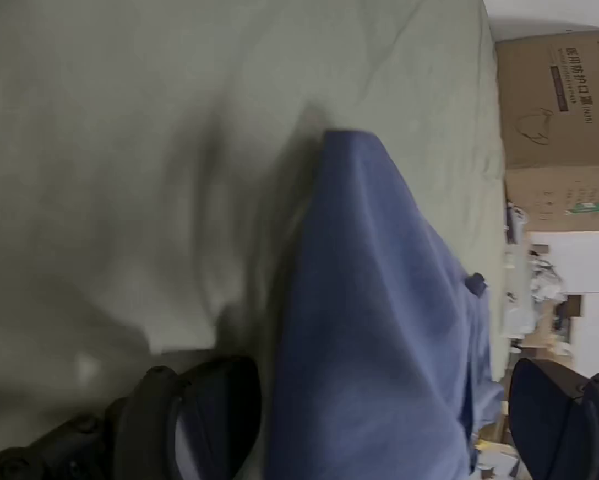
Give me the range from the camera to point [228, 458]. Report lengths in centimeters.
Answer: around 7.9 centimeters
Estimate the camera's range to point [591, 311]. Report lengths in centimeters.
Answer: around 196.4 centimeters
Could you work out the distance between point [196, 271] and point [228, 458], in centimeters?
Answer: around 5.5 centimeters
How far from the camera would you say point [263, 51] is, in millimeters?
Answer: around 91 millimeters
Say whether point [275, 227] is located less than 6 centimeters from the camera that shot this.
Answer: no
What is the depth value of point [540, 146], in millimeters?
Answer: around 656 millimeters
